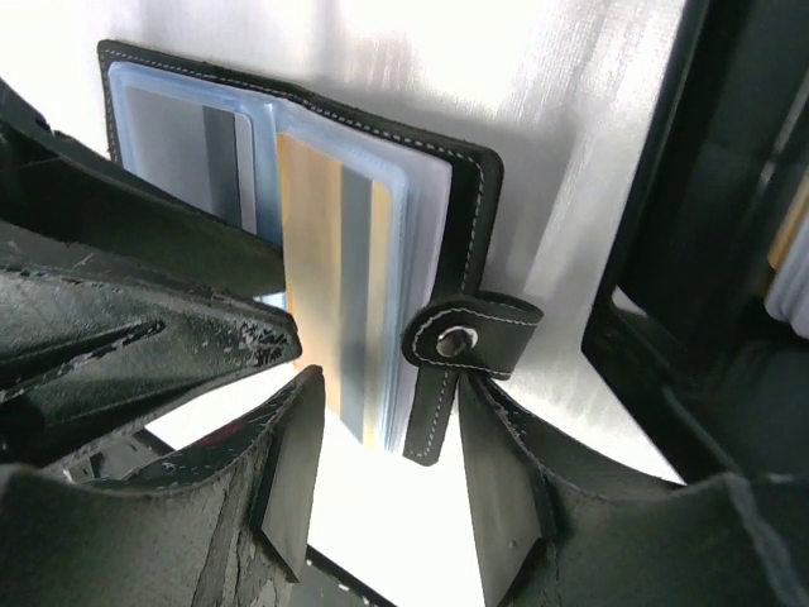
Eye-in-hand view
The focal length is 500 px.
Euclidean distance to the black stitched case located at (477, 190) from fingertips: 0.061 m
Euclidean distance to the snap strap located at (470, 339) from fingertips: 0.033 m
